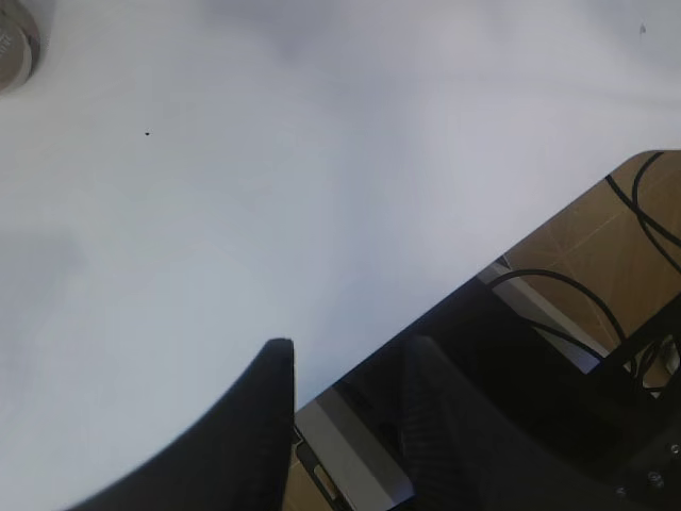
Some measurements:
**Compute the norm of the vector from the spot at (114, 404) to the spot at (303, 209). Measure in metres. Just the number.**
0.163

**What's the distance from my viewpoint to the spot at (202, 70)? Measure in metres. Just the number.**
0.313

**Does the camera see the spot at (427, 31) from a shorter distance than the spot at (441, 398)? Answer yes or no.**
no

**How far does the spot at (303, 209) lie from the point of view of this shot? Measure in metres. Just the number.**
0.332

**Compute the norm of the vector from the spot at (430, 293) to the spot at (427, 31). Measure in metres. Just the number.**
0.173

